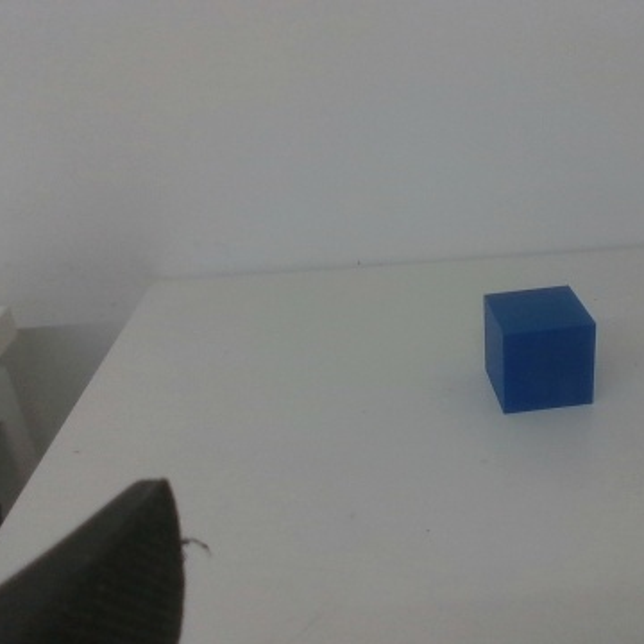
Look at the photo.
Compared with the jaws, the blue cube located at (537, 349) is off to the right.
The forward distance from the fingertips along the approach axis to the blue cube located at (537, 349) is 0.29 m.
